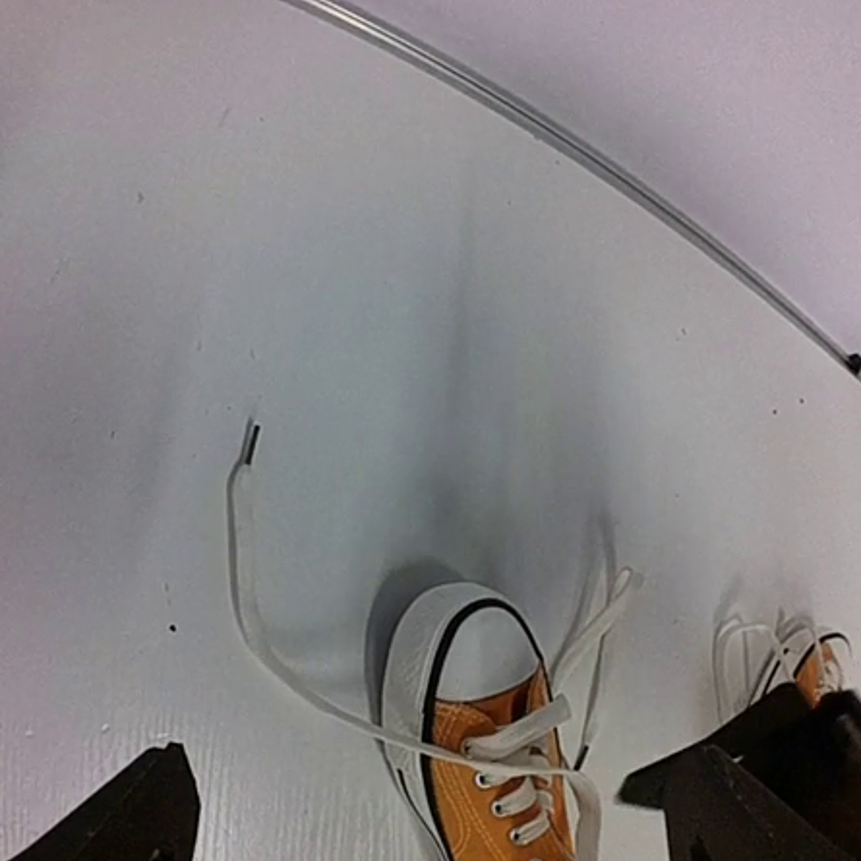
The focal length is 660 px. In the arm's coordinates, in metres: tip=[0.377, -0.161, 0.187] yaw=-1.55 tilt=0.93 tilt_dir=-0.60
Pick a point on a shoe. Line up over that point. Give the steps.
Shoe: pixel (467, 734)
Going straight down, the gripper lands at: (157, 677)
Error right in the picture ≈ 0.119 m
Error up in the picture ≈ -0.022 m
Picture right, in the arm's axes = (cos(yaw), sin(yaw)) = (cos(-1.55), sin(-1.55)) = (0.021, -1.000)
Picture up, in the arm's axes = (-sin(yaw), cos(yaw)) = (1.000, 0.021)
Move = error right × picture right + error up × picture up = 0.119 × (0.021, -1.000) + (-0.022) × (1.000, 0.021) = (-0.020, -0.119) m
New position = tip + move = (0.377, -0.161) + (-0.020, -0.119) = (0.357, -0.280) m
Length of the move = √((-0.020)² + (-0.119)²) = 0.121 m
Lined up to begin with (within 0.02 m)? 0.121 ≥ 0.02, so no
